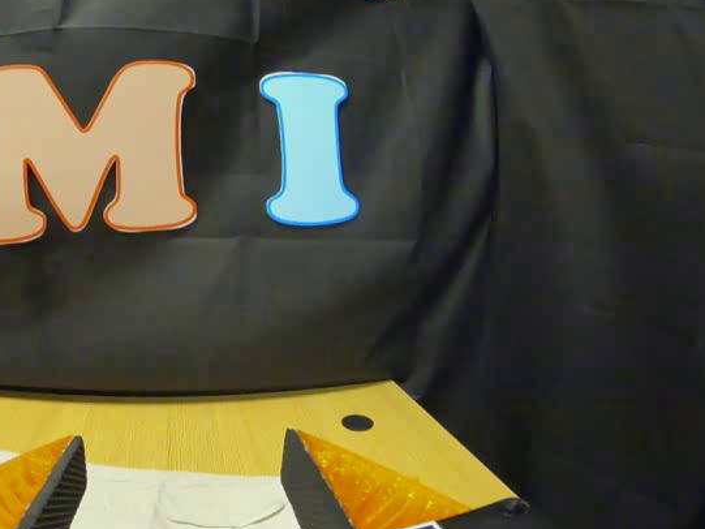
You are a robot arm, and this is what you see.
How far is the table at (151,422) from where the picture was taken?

About 51.4cm

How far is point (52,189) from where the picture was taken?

About 45.4cm

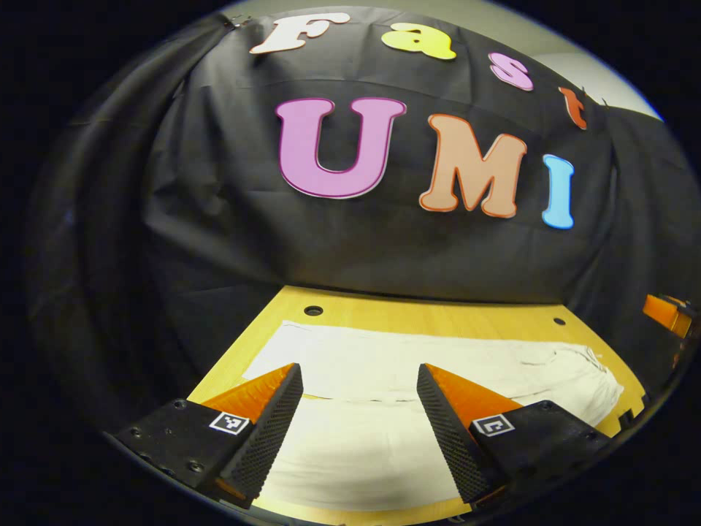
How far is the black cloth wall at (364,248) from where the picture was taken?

About 57.4cm

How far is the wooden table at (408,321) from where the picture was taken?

About 53.9cm

